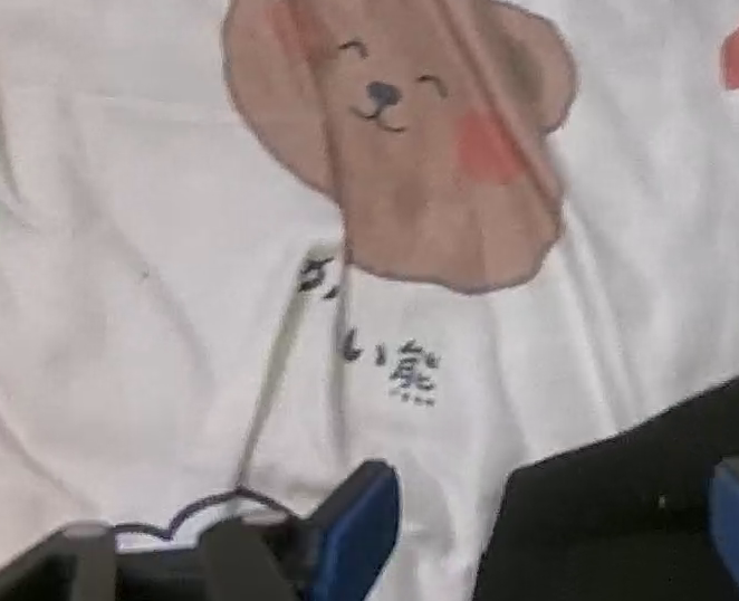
Operator: From the camera's point of view, is the bear-print sheet at column 115, row 32 more than 68 centimetres away?
Robot: Nope
Operator: I'm wondering how far the bear-print sheet at column 115, row 32 is from the surface at column 447, row 50. Report lengths in cm. Number only.
Robot: 15.8
Operator: Distance from camera: which is greater, the surface at column 46, row 323 or the surface at column 447, row 50?
Robot: surface at column 447, row 50
Operator: Kindly provide the distance between the surface at column 46, row 323 and the surface at column 250, row 183. Report lengths in cm. Number only.
Robot: 10.2
Operator: Looking at this photo, what's the depth of the surface at column 317, row 188? Report lengths in cm. Number only.
Robot: 34.8
